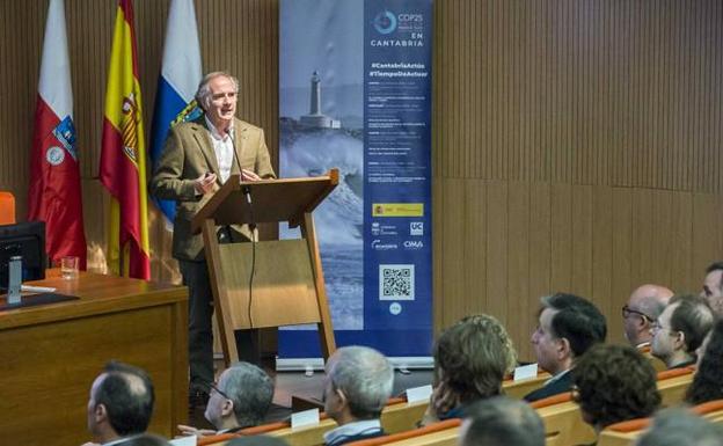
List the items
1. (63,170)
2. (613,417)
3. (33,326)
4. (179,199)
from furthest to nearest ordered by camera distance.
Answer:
(63,170), (179,199), (33,326), (613,417)

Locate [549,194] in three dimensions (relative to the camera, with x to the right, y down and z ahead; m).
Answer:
(1.11, -0.17, 10.99)

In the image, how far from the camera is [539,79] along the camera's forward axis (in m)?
10.9

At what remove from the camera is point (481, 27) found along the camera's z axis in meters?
10.9

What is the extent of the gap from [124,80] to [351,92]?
126cm

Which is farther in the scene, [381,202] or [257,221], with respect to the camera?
[381,202]

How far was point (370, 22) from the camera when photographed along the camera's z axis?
34.1 feet

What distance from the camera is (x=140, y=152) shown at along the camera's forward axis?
10262mm

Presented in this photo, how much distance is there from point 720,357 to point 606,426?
671 millimetres

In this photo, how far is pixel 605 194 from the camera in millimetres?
10971

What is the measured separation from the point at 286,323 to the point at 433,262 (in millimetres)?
3161

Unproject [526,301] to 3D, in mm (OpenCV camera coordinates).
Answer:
(981, 468, 11052)

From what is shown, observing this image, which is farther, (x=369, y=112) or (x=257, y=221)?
(x=369, y=112)

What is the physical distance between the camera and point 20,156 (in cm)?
1054

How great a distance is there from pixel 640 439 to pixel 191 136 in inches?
228

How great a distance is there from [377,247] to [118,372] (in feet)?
17.7

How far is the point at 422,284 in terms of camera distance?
10.6 meters

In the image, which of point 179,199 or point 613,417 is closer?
point 613,417

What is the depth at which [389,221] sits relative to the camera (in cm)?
1053

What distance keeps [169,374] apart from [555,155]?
3.92 metres

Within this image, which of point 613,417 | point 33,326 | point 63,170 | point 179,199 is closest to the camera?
point 613,417

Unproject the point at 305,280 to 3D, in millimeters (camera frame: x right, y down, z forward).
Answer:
(-247, 255, 8180)

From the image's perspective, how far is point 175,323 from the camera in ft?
25.4
